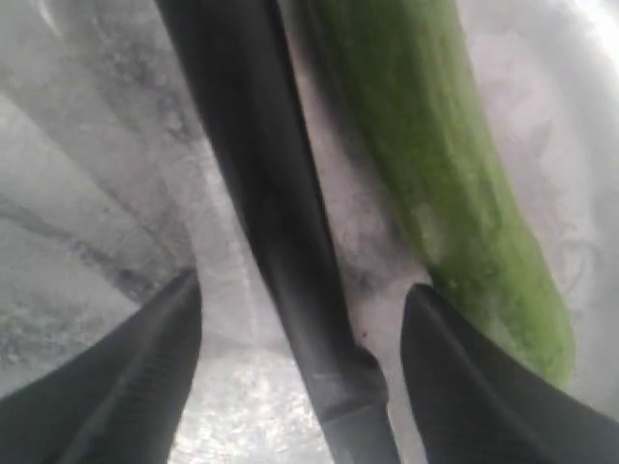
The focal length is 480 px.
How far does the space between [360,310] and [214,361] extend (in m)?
0.044

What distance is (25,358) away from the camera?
4.94 inches

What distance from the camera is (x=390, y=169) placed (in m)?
0.112

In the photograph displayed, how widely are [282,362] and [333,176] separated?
5.9cm

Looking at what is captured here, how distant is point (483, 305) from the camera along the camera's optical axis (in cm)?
11.9

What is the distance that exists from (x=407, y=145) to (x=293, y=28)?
0.037 meters

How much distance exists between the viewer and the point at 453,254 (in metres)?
0.116

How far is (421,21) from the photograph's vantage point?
9.8 centimetres

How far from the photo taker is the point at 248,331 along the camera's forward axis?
0.137m

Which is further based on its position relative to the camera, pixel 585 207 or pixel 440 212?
pixel 585 207

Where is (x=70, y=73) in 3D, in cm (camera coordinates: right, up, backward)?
(-5.4, 3.1, -11.0)

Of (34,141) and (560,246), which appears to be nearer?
(34,141)

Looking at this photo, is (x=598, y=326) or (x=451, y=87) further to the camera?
(x=598, y=326)

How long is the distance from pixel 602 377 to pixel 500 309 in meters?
0.079

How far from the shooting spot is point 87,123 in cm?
11.4

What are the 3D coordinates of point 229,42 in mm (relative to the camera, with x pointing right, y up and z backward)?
(-15, 32, -90)

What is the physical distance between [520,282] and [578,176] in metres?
0.044

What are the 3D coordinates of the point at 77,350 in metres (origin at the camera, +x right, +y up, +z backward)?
(-0.061, -0.037, -0.128)

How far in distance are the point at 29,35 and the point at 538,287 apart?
133 millimetres

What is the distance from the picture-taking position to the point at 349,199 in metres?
0.127

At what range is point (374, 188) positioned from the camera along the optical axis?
0.417 feet
